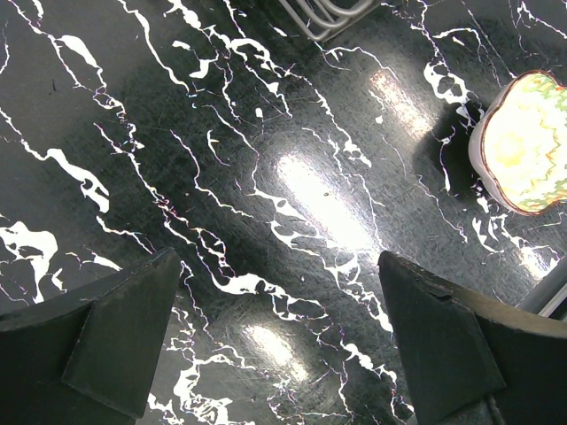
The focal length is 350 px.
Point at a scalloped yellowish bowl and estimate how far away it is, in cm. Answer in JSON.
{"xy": [523, 142], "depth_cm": 27.1}
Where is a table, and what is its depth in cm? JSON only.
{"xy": [177, 133], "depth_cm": 23.4}
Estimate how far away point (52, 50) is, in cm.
21.9
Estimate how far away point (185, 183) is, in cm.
23.7
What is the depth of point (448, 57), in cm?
26.6
